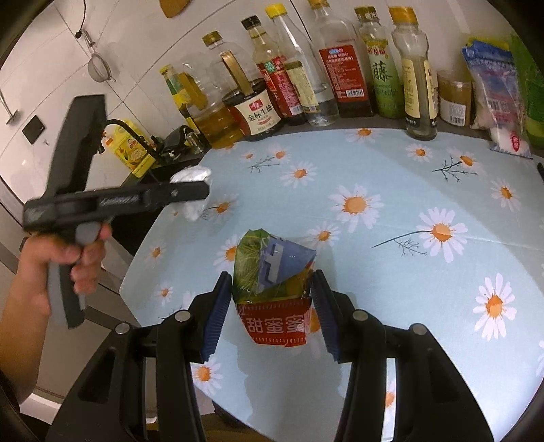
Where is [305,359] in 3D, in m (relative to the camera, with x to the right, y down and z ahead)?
(0.031, 0.117, 0.154)

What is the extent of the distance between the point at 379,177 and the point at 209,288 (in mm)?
254

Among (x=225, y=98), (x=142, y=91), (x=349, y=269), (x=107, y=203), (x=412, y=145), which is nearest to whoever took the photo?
(x=107, y=203)

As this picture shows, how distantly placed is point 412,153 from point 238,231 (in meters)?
0.268

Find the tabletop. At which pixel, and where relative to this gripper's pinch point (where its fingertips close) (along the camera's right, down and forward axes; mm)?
(391, 265), offset (112, 1, 39)

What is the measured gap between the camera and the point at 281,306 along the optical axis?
4.24 inches

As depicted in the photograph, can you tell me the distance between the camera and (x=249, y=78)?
34.5 cm

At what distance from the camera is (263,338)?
0.114m

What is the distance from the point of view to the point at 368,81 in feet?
0.868

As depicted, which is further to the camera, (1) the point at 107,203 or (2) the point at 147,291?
(2) the point at 147,291

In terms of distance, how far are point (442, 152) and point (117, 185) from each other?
100.7 cm

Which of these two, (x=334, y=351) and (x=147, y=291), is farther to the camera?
(x=147, y=291)

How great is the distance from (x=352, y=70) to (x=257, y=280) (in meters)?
0.344

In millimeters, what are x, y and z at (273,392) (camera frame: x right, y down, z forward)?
(4, 150, 143)

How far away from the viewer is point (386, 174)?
228mm

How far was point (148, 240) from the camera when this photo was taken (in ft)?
1.275

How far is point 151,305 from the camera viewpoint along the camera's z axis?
27.4cm

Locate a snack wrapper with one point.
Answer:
(275,292)

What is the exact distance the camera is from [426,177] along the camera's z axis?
0.197 metres
